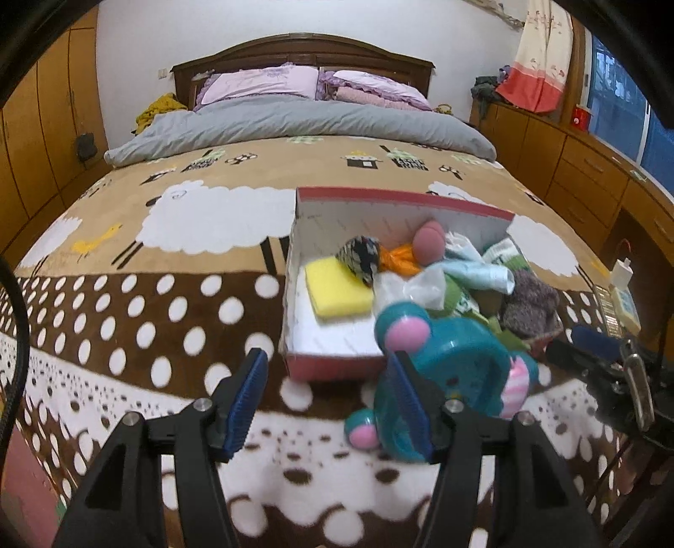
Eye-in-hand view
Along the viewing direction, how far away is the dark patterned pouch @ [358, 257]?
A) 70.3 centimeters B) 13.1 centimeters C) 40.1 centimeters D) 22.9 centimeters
D) 22.9 centimeters
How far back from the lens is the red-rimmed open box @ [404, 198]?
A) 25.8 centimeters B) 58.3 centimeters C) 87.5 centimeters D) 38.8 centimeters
A) 25.8 centimeters
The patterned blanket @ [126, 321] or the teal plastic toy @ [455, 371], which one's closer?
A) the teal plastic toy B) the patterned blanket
A) the teal plastic toy
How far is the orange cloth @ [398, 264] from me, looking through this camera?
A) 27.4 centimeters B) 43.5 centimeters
A) 27.4 centimeters
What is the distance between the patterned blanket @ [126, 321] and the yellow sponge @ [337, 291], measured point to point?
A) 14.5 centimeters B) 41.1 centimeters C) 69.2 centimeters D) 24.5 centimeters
D) 24.5 centimeters
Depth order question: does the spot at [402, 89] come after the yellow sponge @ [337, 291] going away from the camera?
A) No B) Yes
B) Yes
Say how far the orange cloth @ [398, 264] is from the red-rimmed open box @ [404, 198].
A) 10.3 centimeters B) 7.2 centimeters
B) 7.2 centimeters
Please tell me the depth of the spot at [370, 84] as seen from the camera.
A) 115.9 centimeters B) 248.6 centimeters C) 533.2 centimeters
A) 115.9 centimeters
